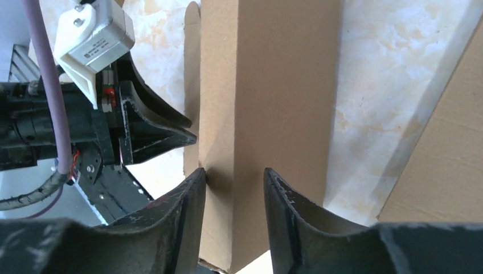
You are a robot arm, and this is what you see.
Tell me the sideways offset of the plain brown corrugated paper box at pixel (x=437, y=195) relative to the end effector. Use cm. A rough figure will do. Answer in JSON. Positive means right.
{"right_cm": 14}
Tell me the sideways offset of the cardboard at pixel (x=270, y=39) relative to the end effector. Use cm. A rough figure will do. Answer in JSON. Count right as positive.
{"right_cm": 2}
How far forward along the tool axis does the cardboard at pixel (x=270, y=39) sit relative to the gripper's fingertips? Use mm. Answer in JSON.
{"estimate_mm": 58}
